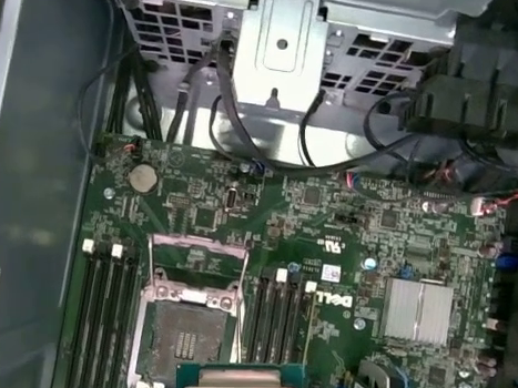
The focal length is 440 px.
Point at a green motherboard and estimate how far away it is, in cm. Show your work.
Position in the image: (281, 274)
Opposite edges: (68, 294), (484, 313)
Span in the image = √((484 - 68)² + (313 - 294)²) = 416 px
Physical span ≈ 30.2 cm
Depth = focal length × physical span / span in the image = 440 × 30.2 / 416 = 31.9 cm
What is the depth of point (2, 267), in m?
0.22
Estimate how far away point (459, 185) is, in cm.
31.5
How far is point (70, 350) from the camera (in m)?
0.32
